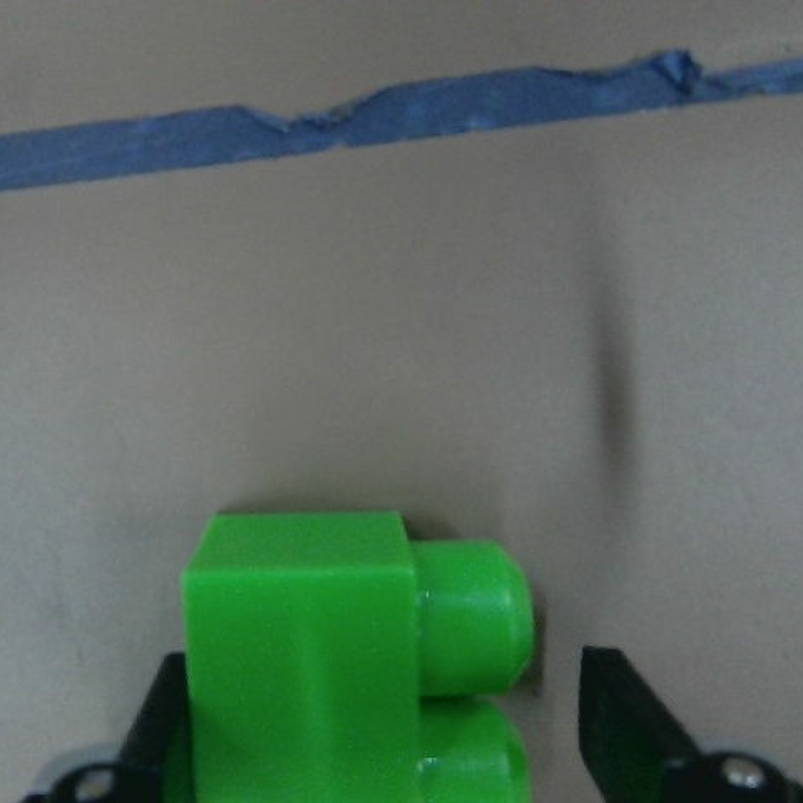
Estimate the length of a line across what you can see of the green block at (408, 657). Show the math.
True span ≈ 5.9 cm
Edge pixels: (188, 657), (529, 657)
Span in pixels = 529 - 188 = 341 px
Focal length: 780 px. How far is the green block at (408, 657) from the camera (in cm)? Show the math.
Distance = focal length × true span / span in pixels = 780 × 5.9 / 341 = 13.5 cm
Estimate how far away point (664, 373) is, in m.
0.149
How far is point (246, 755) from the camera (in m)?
0.129
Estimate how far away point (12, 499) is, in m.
0.156
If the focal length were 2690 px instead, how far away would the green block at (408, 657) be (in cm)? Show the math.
Distance = focal length × true span / span in pixels = 2690 × 5.9 / 341 = 46.5 cm
